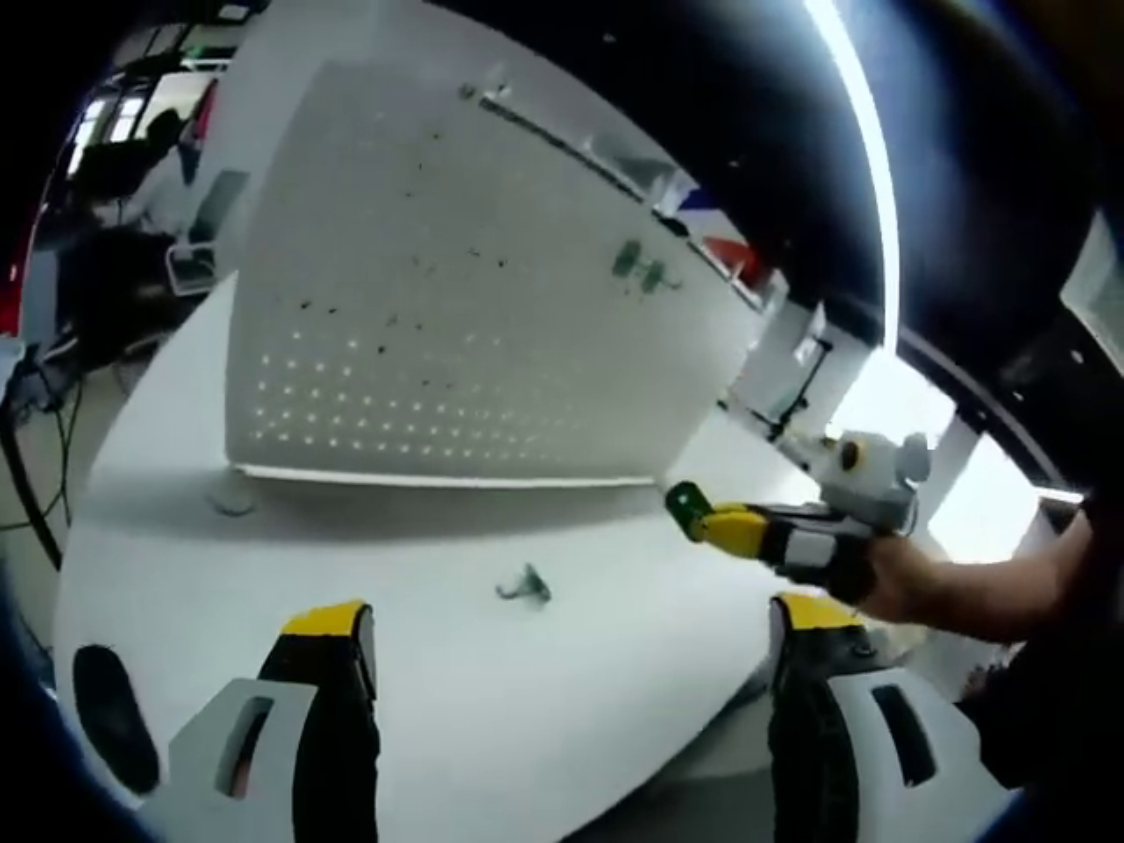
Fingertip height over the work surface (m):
0.191
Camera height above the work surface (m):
0.280
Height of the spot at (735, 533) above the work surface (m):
0.197
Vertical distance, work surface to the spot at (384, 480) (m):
0.000
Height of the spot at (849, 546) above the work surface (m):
0.231
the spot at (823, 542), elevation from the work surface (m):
0.224
